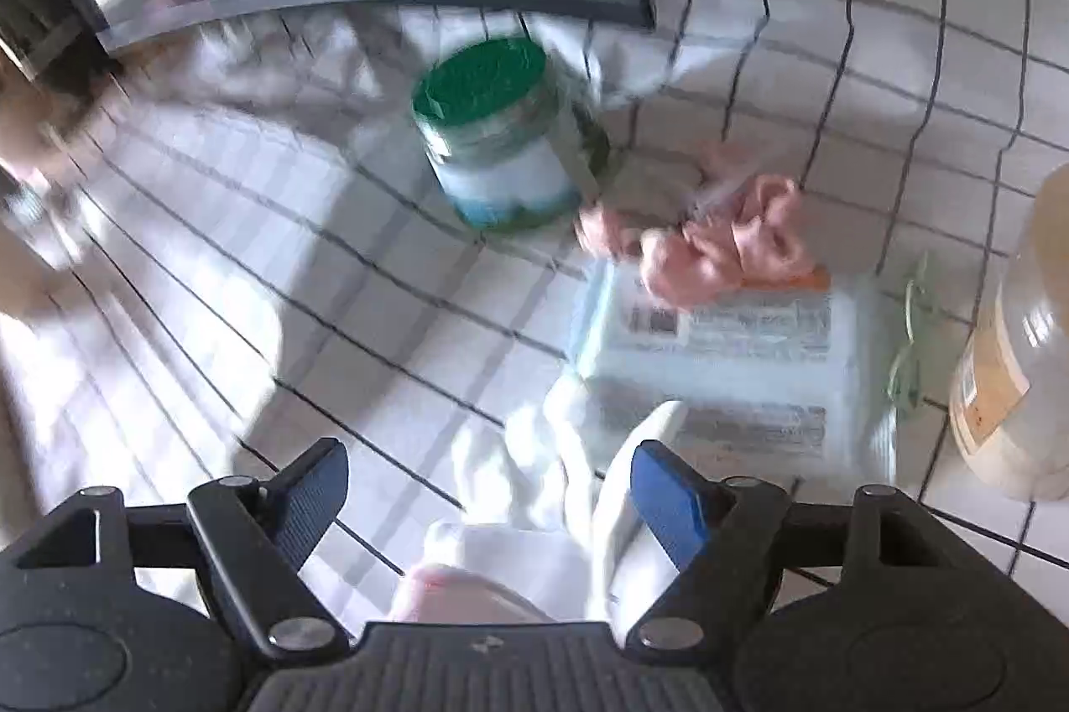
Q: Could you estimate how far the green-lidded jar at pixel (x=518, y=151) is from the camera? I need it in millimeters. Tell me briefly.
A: The z-distance from the camera to the green-lidded jar at pixel (x=518, y=151) is 265 millimetres.
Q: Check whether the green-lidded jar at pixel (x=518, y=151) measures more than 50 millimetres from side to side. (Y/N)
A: Y
